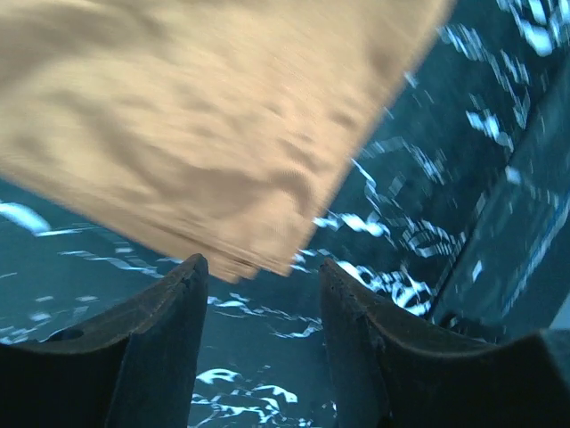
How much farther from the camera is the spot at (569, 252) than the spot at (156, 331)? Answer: 0.239 metres.
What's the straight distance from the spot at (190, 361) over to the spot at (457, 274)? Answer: 0.238 metres.
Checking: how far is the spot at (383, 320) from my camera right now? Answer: 0.086 metres.
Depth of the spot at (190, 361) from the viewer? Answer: 0.116 metres.
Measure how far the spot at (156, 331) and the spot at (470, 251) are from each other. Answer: 0.270 metres.
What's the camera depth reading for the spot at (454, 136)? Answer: 0.262 metres.
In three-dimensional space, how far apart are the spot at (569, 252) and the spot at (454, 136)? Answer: 0.155 metres.
